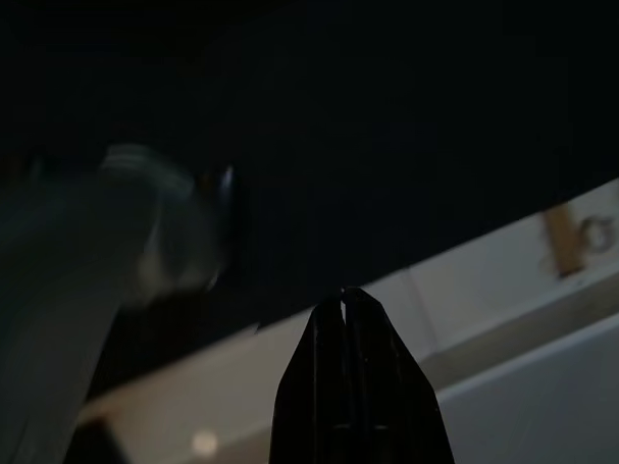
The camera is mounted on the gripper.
(1) distance camera pixel (x=408, y=272)
Tell me briefly.
Solution: Somewhere near 27.9 inches.
(2) Tell me if pixel (x=187, y=431) is farther away than pixel (x=345, y=308). Reply YES or NO.
Solution: YES.
(3) How far away from the viewer does pixel (x=580, y=331) sit? Tell me briefly.
Solution: The camera is 29.7 inches from pixel (x=580, y=331).
(4) So how far is pixel (x=439, y=254) from pixel (x=580, y=331)? Tell me briefly.
Solution: Approximately 12.5 inches.
